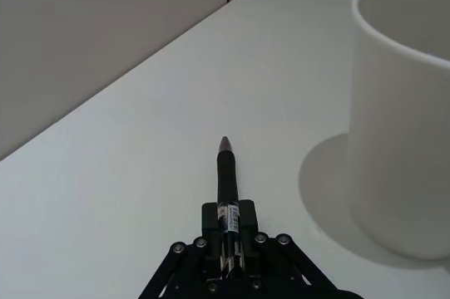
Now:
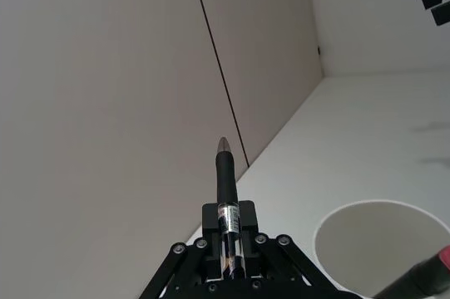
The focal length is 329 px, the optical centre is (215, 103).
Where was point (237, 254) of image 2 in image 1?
moved
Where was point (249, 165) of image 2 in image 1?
[229, 0]
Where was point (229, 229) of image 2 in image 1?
moved
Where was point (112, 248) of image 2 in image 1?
[14, 39]
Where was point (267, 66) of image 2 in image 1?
out of view
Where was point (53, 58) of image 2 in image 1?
out of view
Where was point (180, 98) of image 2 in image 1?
out of view
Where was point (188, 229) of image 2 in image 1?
[137, 52]
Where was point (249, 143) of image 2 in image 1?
out of view
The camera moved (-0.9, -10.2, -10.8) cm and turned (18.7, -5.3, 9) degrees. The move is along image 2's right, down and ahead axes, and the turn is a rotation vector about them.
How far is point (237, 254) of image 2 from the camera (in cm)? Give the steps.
Match in image 1: it moved, so can't triangulate
Depth by eye ≈ 15.1 cm
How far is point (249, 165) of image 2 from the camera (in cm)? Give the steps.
Match in image 1: (229, 0)
Lens distortion: small
With the camera's turn undone = (229, 0) rotated by (-18.7, 5.3, -9) degrees = (251, 107)
Parallax in y = 107 − 165 = -58 px
Pixels from centre = 107 − 103 = 4 px
Depth = (focal length × move down − pixels from centre × move ahead) / parallax = (329 × (-10.2) − 4 × (-10.8)) / (-58) = (-3355.8 − (-43.2)) / (-58) = -3312.6 / (-58) = 57.1 cm
